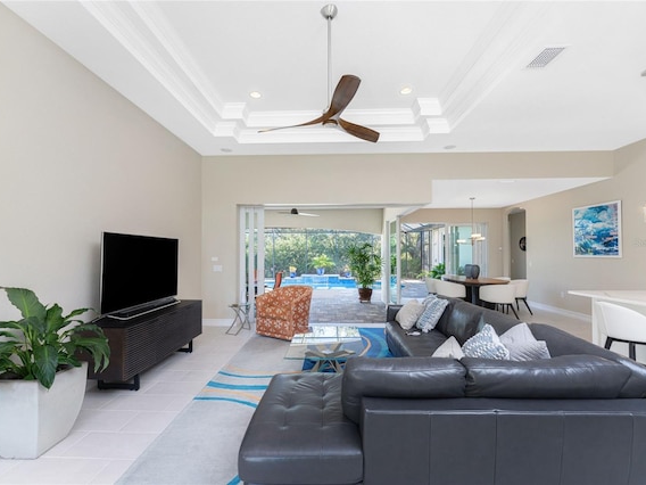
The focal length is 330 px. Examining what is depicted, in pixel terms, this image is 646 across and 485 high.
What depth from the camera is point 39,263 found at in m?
2.57

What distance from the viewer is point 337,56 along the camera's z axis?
11.0 feet

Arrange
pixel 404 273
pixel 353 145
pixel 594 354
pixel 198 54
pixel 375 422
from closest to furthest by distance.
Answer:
pixel 375 422 → pixel 594 354 → pixel 198 54 → pixel 353 145 → pixel 404 273

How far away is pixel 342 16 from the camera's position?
279 cm

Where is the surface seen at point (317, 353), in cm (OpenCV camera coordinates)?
(-6, 108, 322)

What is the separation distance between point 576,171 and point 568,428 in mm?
5675

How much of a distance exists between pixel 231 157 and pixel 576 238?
6.75m

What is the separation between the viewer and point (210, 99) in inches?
164

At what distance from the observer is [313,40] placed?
3093mm

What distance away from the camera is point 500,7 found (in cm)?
272

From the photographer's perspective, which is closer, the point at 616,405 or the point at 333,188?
the point at 616,405

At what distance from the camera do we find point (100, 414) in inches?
104

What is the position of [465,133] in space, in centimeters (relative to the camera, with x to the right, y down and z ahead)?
(204, -156, 483)

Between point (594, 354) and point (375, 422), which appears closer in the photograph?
point (375, 422)

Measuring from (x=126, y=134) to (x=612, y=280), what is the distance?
7.65m

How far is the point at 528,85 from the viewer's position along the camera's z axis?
352 cm

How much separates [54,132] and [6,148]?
48cm

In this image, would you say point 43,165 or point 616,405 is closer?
point 616,405

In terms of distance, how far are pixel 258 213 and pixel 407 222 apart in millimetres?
4987

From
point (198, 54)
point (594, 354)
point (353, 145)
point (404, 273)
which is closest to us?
point (594, 354)

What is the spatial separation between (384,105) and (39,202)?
4.02m

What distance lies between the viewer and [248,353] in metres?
4.29

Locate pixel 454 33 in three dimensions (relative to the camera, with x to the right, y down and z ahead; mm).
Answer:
(1182, -1889, 3036)
